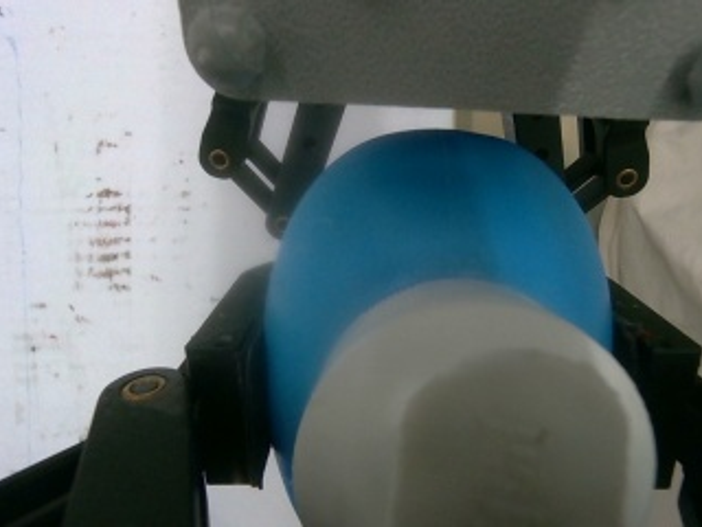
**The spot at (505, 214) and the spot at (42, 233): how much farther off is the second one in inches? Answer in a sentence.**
That's about 10.6 inches.

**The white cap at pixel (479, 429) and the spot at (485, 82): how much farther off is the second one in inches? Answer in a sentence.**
That's about 0.9 inches.

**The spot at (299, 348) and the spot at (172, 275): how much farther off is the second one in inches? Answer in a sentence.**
That's about 10.5 inches.

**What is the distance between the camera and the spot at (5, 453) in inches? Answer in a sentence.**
The spot at (5, 453) sits about 14.1 inches away.

